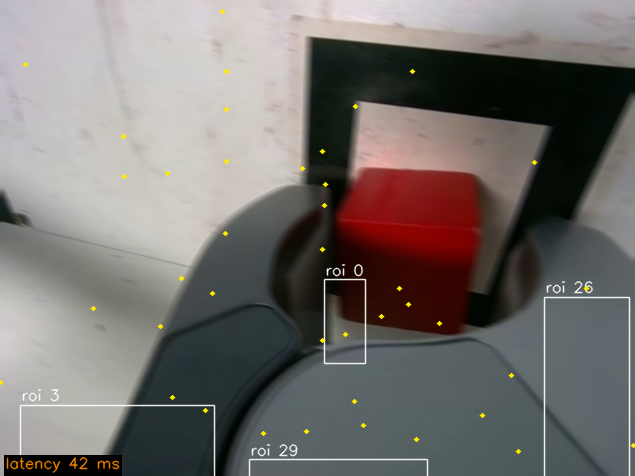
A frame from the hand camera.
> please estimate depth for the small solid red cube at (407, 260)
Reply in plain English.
It's roughly 11 cm from the lens.
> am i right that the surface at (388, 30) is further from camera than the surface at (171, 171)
No.
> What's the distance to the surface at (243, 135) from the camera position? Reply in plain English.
15 cm.
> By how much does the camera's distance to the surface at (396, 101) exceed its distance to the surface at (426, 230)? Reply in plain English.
by 2 cm
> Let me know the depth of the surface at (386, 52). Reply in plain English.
12 cm or so.
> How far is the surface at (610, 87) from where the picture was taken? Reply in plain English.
I'd estimate 11 cm.
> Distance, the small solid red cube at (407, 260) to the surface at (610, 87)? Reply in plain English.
roughly 8 cm
